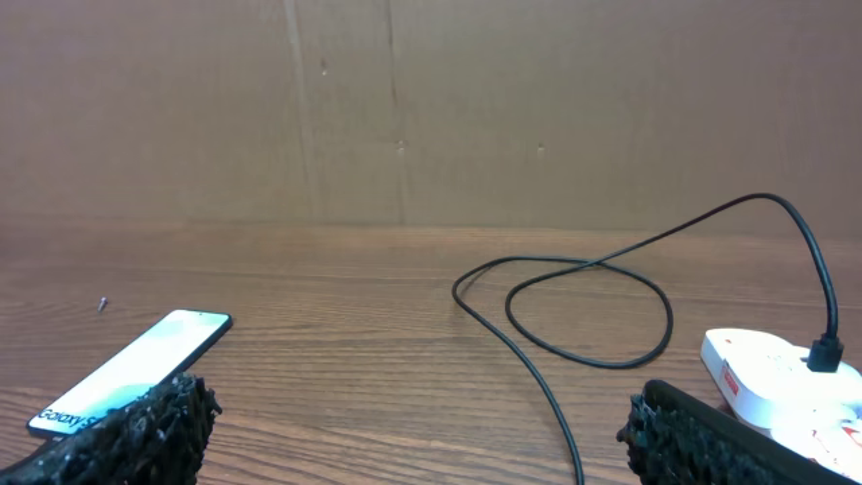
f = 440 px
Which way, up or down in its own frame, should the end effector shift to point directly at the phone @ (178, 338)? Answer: down
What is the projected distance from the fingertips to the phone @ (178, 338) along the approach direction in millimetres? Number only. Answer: 265
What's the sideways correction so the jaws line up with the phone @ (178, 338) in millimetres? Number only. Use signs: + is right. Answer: -240
